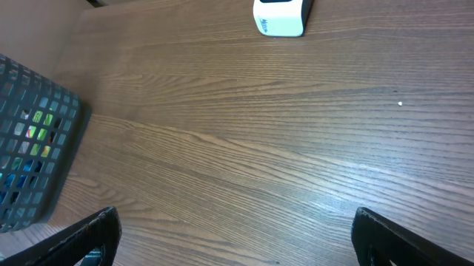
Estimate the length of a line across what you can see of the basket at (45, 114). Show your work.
True size ≈ 35.1 cm
Opposite edges: (45, 77), (45, 221)
Size in the image = 221 − 77 = 144 px
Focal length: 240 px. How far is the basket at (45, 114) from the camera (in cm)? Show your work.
Distance = focal length × true size / size in the image = 240 × 35.1 / 144 = 58.5 cm
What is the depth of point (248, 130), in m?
0.42
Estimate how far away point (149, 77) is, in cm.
58.9
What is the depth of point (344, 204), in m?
0.32
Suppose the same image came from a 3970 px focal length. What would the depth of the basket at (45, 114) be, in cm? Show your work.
Distance = focal length × true size / size in the image = 3970 × 35.1 / 144 = 967.7 cm
